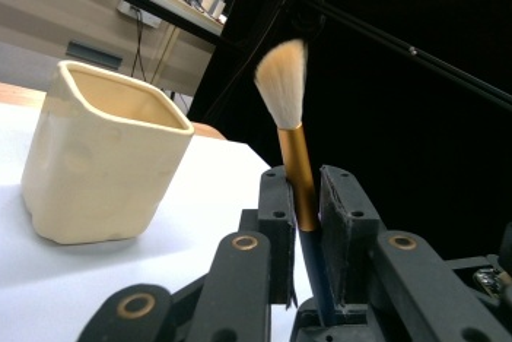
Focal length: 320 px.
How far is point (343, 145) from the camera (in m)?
1.269
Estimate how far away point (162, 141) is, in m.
0.214
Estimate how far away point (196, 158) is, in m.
0.457
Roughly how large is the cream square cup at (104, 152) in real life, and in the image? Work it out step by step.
Actual span ≈ 13.4 cm
Edge pixels: (69, 243), (133, 79)
Apparent span = √((133 - 69)² + (243 - 79)²) = 176 px
